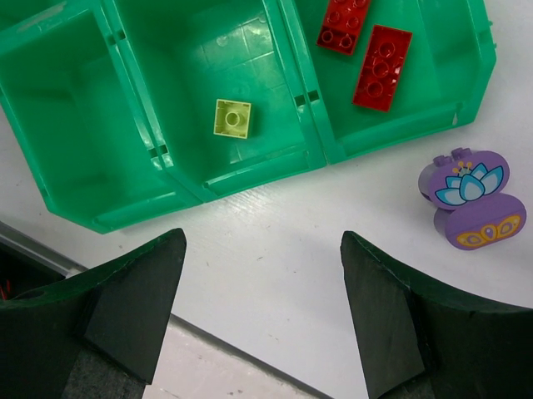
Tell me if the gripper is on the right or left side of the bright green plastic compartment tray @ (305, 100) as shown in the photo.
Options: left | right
left

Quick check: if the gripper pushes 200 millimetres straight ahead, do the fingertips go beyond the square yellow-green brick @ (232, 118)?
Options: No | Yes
Yes

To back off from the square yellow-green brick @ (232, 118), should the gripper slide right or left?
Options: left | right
right

